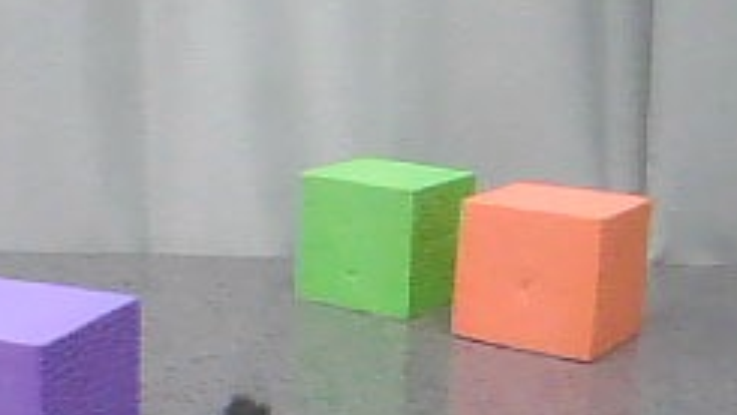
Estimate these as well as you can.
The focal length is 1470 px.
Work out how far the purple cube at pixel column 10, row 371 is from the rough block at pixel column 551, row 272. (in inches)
Approximately 10.8 in.
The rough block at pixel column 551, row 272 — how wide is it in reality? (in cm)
Approximately 8.2 cm.
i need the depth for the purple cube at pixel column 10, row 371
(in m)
Approximately 0.413 m.
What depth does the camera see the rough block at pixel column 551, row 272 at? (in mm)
Approximately 603 mm.
